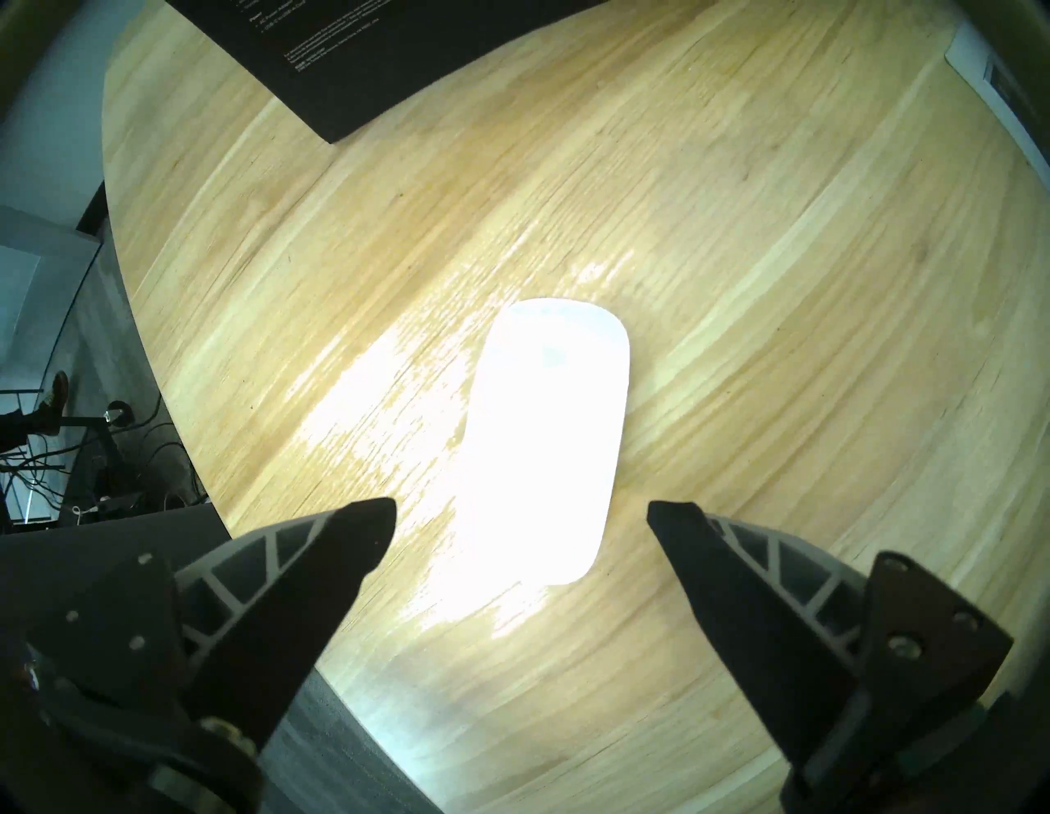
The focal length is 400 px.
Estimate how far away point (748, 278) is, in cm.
15.1
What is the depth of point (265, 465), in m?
0.188
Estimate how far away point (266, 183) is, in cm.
19.8
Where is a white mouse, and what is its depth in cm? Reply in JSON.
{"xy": [548, 394], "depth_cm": 15.3}
